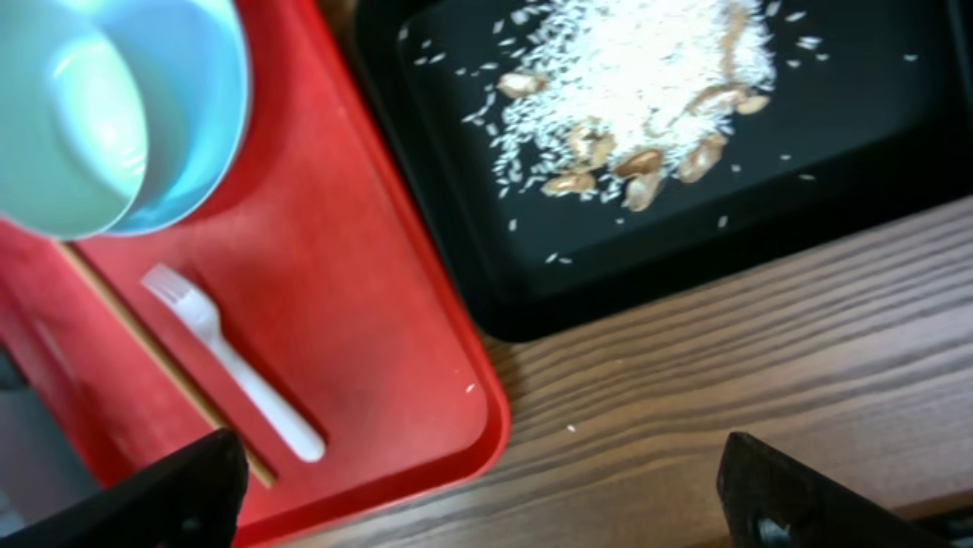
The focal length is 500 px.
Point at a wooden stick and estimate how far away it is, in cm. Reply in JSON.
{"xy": [96, 283], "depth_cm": 32.1}
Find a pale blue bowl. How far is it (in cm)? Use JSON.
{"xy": [177, 37], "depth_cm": 27.0}
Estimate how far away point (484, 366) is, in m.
0.288
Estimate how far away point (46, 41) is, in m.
0.282
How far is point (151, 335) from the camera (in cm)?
32.9
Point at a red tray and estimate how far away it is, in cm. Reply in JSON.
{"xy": [301, 248], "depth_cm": 29.9}
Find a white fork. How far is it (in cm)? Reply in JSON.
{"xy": [187, 302], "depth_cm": 31.2}
